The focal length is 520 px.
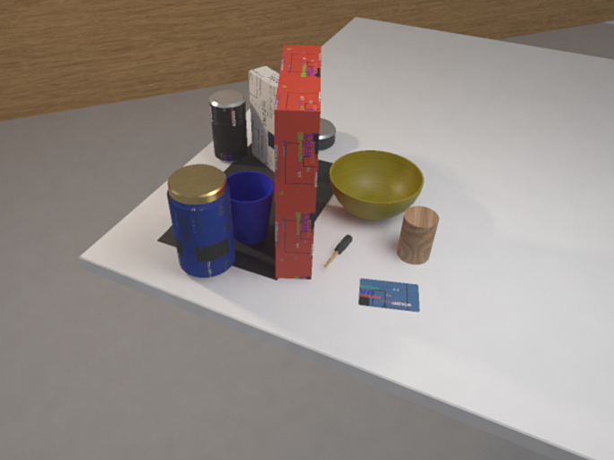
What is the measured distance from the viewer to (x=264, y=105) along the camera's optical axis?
0.918 metres

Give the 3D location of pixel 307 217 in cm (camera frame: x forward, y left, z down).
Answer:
(69.3, -0.1, -1.7)

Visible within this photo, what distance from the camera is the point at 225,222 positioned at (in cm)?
71.8

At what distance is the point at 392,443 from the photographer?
5.040 ft

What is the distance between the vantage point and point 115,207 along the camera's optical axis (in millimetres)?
2351

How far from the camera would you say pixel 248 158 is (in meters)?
1.017

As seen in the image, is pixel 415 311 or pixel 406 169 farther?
pixel 406 169

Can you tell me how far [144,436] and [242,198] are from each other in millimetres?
1026

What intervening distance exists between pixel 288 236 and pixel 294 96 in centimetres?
19.3

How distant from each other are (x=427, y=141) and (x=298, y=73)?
19.48 inches

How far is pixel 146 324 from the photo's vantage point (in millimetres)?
1841

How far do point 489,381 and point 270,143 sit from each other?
0.547m

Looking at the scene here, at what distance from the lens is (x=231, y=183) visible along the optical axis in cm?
81.5

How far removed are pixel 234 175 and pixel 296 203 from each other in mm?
174

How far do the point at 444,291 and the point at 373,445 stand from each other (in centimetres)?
94.2

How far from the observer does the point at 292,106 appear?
599mm

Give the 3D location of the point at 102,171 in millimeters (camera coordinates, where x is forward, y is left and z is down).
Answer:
(2571, 1025, -296)

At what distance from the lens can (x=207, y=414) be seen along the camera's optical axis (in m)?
1.581

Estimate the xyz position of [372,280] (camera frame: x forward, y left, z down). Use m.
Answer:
(0.775, -0.097, 0.074)

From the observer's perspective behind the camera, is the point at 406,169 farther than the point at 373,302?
Yes
